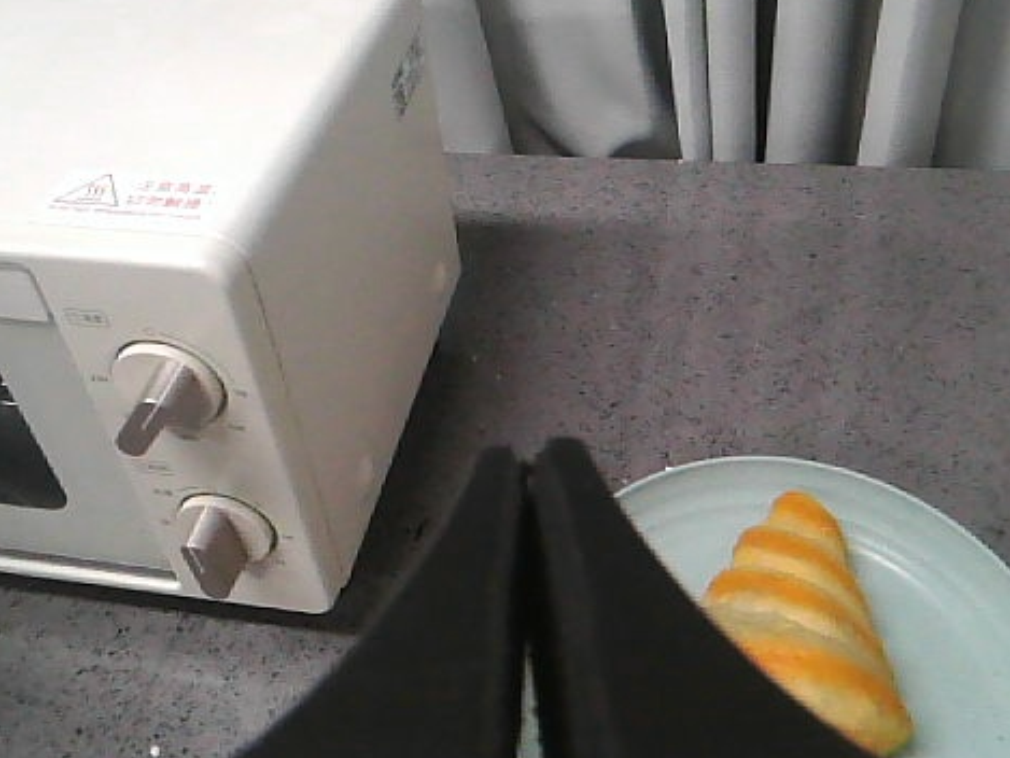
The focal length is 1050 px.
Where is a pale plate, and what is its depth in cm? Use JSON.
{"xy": [980, 657], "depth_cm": 39.6}
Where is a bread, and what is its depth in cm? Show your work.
Location: (789, 604)
Edge pixels: (740, 536), (899, 694)
Size in pixels = sqrt((899 - 740)^2 + (694 - 536)^2) = 224 px
Physical size: about 7.8 cm
Depth = focal length * physical size / size in pixels = 1050 * 7.8 / 224 = 36.6 cm
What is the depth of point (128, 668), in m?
0.43
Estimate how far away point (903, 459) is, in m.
0.47
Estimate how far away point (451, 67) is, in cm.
66.9
